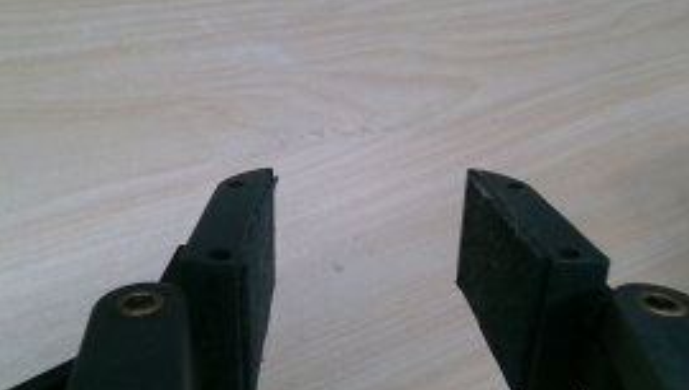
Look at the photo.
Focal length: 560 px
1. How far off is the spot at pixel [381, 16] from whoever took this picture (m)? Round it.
Close to 0.26 meters.
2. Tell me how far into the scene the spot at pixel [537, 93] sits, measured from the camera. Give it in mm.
Roughly 263 millimeters from the viewpoint.
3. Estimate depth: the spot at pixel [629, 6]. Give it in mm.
Its depth is about 330 millimeters.
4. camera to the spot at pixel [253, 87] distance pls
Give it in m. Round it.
Approximately 0.22 meters.
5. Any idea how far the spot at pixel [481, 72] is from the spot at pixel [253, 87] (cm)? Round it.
Just about 11 centimeters.
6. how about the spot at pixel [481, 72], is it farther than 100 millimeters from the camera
Yes.
